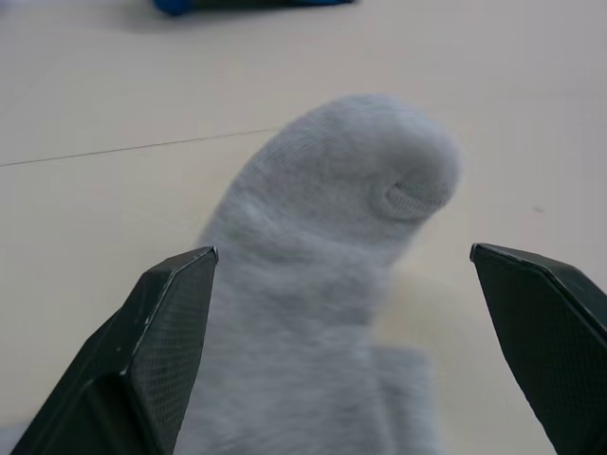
How far away from the viewer does pixel <395, 401> sit? Answer in centimeters. Format: JSON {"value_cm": 11.1}
How far off is pixel <248, 191> from whoever took this picture? Answer in centimeters. Format: JSON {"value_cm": 13.3}
In this picture, how far from the camera is pixel <412, 193>? Answer in centimeters. Format: JSON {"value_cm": 14.4}
Can you tell me which is farther away, pixel <180, 300> or pixel <286, 287>? Format: JSON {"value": "pixel <286, 287>"}
